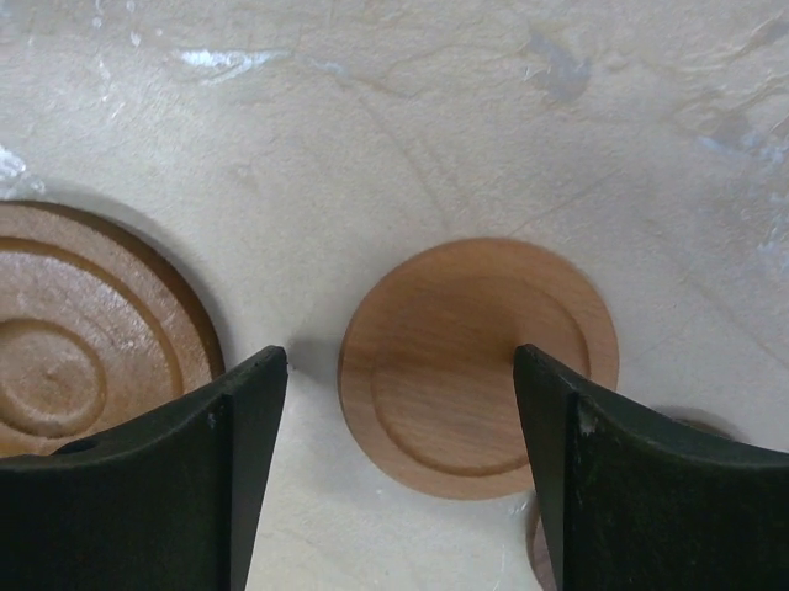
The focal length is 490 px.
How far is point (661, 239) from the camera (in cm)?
15.0
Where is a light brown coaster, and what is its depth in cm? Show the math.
Pixel: (478, 368)
Edge pixels: (384, 472), (560, 257)
Size in pixels = sqrt((560 - 384)^2 + (472 - 257)^2) = 278 px
Physical size ≈ 9.2 cm
Distance = focal length * physical size / size in pixels = 490 * 9.2 / 278 = 16.2 cm
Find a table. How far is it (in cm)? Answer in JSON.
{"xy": [407, 148], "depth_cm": 14.0}
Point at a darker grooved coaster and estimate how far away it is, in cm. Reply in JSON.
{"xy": [88, 333], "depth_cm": 14.4}
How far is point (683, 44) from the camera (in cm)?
13.4
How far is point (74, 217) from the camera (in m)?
0.135
